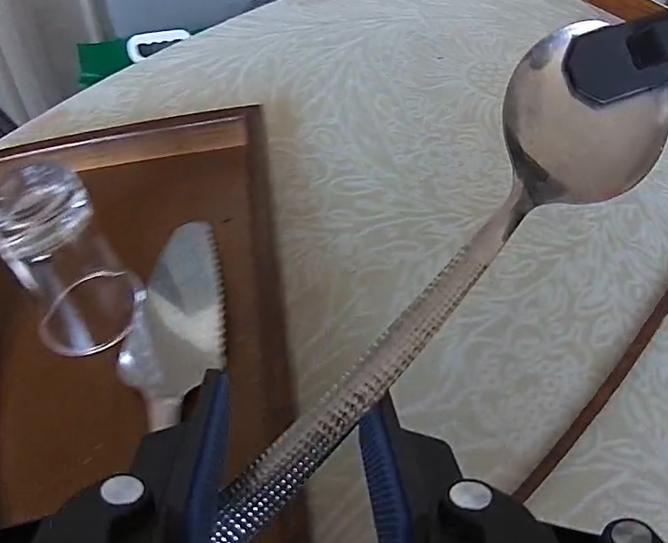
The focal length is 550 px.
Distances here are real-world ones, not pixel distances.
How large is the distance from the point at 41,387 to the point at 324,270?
4.86 inches

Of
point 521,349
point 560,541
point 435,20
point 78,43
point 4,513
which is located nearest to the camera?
point 560,541

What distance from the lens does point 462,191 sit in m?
0.257

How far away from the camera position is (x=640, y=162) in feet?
0.467

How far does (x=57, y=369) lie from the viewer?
0.187 m

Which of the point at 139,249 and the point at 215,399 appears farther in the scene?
the point at 139,249

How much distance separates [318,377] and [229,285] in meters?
0.051

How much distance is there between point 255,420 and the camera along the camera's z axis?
17.6cm

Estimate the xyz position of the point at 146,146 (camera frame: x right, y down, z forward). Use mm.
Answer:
(-93, -62, 257)

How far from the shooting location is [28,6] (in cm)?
84.6

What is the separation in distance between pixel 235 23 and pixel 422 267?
0.262 metres

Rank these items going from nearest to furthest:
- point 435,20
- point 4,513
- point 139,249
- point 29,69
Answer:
point 4,513
point 139,249
point 435,20
point 29,69

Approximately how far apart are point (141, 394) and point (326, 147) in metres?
0.160

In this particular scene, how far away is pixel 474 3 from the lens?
39.7cm

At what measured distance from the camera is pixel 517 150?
0.150 meters

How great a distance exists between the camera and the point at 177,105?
31.1 cm

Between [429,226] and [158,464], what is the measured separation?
0.588 feet

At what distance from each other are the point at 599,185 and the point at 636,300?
0.307 feet

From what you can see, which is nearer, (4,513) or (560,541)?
(560,541)

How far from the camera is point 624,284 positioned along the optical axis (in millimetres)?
219

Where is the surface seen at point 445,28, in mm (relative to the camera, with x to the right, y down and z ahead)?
(83, -174, 365)

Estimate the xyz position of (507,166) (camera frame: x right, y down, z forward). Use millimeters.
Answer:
(90, -53, 268)

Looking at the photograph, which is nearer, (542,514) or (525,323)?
(542,514)
